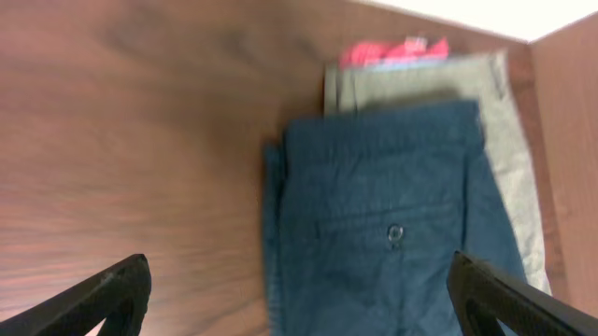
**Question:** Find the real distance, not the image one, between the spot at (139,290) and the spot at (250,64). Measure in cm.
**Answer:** 22.7

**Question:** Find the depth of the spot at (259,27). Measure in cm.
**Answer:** 28.4

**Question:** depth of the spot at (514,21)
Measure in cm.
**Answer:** 39.6

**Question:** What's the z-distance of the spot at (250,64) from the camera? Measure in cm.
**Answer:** 27.7

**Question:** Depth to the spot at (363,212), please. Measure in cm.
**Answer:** 27.2

